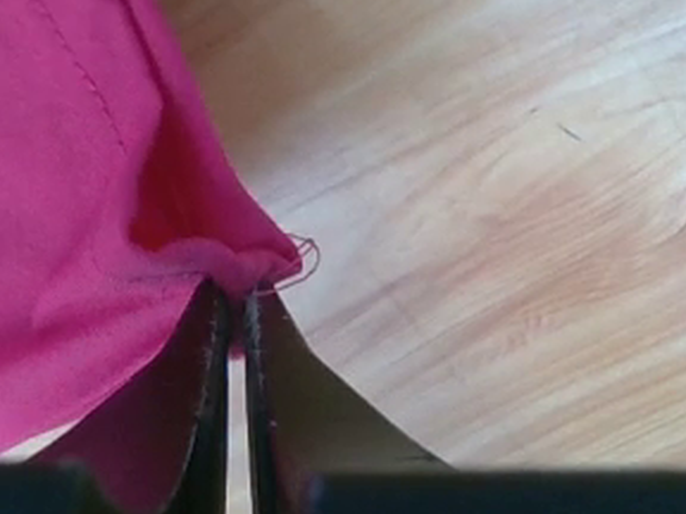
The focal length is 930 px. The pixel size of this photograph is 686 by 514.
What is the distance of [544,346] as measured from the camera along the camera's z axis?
198mm

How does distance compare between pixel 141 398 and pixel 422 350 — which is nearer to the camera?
pixel 141 398

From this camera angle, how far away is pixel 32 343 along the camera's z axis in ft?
0.626

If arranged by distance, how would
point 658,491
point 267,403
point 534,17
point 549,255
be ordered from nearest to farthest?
point 658,491, point 267,403, point 534,17, point 549,255

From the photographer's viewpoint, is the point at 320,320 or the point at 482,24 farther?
the point at 320,320

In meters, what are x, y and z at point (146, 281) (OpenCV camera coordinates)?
(-0.037, 0.005, 0.172)

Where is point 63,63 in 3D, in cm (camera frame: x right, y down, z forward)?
(-5.1, -3.5, 16.3)

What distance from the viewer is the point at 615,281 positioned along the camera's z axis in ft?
0.621

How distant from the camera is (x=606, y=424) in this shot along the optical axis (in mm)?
208

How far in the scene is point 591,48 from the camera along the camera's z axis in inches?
6.46

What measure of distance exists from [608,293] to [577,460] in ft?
0.145

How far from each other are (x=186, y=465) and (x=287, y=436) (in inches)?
0.45

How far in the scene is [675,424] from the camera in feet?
0.679

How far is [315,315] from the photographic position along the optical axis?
19.6 cm

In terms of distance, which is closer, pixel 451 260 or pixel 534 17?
pixel 534 17

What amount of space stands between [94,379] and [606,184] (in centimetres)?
10.7

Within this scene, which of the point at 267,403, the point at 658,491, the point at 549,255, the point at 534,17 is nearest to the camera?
the point at 658,491

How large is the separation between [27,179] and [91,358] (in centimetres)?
3.9

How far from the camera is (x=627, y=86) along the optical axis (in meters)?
0.168

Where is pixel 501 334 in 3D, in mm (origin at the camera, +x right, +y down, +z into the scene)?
(32, 16, 197)

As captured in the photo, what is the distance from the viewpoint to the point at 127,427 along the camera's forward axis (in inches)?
3.45

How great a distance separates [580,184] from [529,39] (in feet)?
0.101

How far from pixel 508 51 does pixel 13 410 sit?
0.420ft
